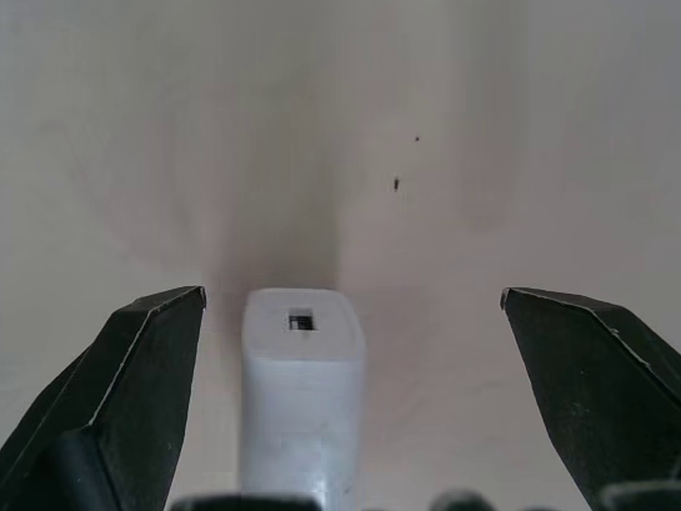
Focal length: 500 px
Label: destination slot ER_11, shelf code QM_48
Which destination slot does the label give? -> The label gives destination slot ER_11.
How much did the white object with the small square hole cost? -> The photo can't tell us its price.
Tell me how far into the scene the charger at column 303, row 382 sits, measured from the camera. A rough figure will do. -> 4 inches
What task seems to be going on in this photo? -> A gripper seems to be lining up to pick up or having just released a white object on a pale surface.
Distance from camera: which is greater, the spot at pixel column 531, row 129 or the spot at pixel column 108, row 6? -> the spot at pixel column 531, row 129
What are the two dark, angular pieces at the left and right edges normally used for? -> Gripping objects
